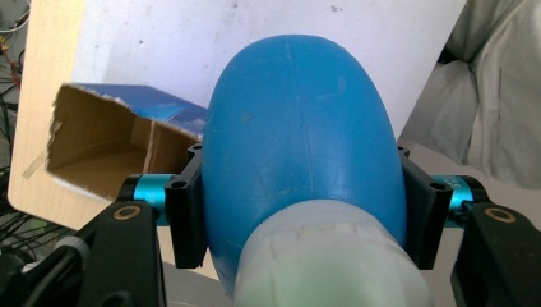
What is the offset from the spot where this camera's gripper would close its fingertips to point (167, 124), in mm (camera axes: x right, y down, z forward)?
(-107, -35, 148)

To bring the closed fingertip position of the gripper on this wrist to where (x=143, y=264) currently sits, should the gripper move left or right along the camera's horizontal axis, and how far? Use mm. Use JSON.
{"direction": "left", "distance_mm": 35}

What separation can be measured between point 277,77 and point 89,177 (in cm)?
30.2

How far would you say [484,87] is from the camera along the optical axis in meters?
0.489

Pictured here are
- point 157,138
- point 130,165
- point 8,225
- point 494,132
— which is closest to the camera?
point 157,138

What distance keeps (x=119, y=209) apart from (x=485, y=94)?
603 mm

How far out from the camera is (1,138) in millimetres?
1249

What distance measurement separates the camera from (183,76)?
1.363ft

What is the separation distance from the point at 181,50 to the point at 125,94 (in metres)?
0.134

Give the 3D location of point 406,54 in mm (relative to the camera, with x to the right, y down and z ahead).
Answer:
(193, -141, 392)

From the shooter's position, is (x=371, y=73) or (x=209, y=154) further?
(x=371, y=73)

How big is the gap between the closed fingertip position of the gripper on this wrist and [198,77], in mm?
345

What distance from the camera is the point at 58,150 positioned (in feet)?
0.946

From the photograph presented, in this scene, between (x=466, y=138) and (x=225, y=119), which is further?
(x=466, y=138)

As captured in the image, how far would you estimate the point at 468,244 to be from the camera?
0.234 feet

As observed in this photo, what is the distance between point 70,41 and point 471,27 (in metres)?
0.681

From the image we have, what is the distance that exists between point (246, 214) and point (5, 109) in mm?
1625

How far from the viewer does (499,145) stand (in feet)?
1.605

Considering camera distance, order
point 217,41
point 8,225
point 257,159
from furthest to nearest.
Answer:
1. point 8,225
2. point 217,41
3. point 257,159

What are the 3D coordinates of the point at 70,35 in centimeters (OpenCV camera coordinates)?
(-30.4, -18.0, 41.7)

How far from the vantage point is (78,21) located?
41.0 cm

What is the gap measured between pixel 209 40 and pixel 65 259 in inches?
15.23

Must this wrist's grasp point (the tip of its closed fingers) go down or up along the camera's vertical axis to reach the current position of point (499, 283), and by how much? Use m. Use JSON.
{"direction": "down", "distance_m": 0.018}

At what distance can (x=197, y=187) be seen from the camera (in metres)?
0.086

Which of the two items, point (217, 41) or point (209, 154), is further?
point (217, 41)

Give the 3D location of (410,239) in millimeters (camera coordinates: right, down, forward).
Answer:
(45, 28, 88)

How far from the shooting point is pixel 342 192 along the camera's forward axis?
7.5 cm
